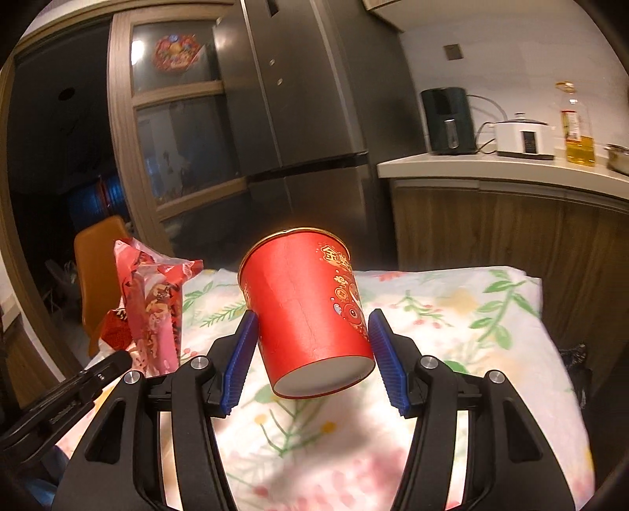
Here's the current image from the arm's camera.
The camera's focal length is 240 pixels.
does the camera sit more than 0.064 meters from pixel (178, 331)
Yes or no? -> Yes
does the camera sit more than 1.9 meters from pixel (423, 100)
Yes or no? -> No
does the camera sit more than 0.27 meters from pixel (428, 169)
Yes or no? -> Yes
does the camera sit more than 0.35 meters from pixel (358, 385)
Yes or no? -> No
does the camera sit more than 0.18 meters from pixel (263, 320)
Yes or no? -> No
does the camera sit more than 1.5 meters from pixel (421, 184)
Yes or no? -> No
